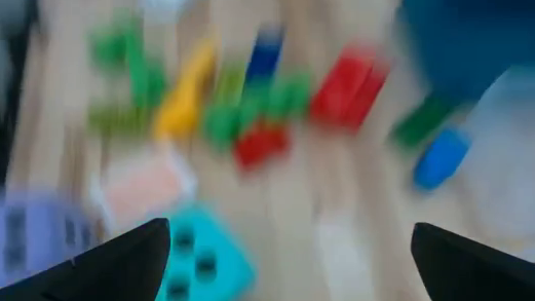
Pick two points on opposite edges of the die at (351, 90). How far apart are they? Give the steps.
Actual size ≈ 5.9 cm
Opposite edges: (327, 77), (372, 102)
Size in pixels = sqrt((372 - 327)^2 + (102 - 77)^2) = 51 px
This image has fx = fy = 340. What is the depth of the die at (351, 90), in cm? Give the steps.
Depth = focal length * actual size / size in pixels = 340 * 5.9 / 51 = 39.3 cm
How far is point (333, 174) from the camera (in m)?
0.368
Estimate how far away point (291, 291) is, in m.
0.316
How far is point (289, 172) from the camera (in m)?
0.368
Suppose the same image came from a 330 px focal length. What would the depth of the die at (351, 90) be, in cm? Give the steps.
Depth = focal length * actual size / size in pixels = 330 * 5.9 / 51 = 38.2 cm
